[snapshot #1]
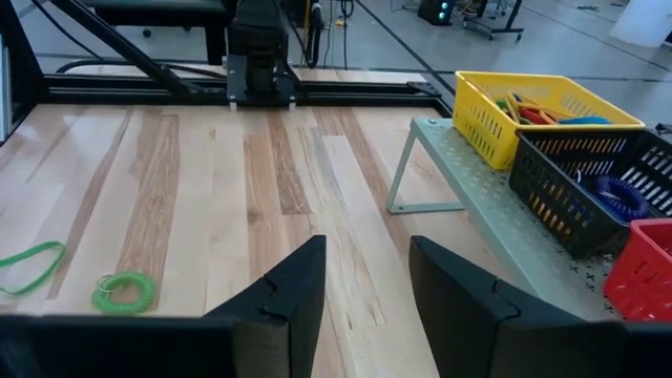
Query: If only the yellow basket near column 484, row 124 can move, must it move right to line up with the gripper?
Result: No.
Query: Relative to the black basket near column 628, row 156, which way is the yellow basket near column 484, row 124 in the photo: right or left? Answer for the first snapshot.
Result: left
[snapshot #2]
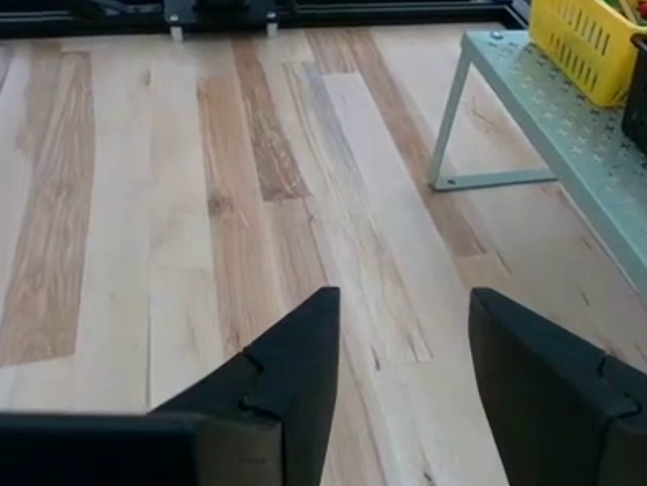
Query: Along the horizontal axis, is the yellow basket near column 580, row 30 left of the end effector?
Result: No.
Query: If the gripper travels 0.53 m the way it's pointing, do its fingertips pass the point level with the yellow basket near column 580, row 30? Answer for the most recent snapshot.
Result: Yes.
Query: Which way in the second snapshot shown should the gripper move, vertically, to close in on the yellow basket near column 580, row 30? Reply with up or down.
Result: up
